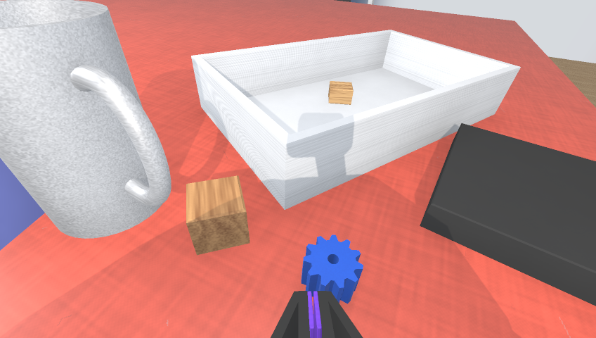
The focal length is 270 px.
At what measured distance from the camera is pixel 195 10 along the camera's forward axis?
2.313ft

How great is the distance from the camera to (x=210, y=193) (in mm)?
149

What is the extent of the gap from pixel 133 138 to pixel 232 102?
98 millimetres

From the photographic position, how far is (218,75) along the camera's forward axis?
0.221 m

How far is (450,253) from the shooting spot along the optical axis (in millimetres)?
161

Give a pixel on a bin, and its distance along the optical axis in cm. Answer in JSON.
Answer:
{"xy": [351, 139], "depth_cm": 18.0}

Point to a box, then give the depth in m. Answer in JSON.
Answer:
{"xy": [519, 208], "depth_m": 0.163}

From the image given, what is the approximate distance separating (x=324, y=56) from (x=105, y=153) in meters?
0.274

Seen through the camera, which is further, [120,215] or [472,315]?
[120,215]

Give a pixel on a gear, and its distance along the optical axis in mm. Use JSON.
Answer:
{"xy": [330, 272], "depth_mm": 125}

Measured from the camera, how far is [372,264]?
153mm

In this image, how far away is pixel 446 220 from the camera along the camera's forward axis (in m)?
0.162

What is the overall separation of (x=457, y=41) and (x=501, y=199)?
0.537 m

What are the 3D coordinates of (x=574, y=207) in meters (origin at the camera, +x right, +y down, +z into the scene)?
(0.170, 0.023, 0.165)

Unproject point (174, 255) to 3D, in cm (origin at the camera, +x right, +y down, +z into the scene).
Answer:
(-6.9, 4.9, 15.2)

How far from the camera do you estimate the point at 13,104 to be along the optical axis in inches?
4.17

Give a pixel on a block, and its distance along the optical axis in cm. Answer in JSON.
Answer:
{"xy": [340, 92], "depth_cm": 29.6}

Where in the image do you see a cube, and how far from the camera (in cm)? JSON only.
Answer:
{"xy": [216, 215], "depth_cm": 13.8}

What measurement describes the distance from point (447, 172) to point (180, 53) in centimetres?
42.0

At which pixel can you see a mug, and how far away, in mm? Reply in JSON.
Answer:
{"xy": [74, 121], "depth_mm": 119}

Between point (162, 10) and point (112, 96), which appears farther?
point (162, 10)

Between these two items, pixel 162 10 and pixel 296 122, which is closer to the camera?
pixel 296 122

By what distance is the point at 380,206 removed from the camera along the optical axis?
7.41 inches
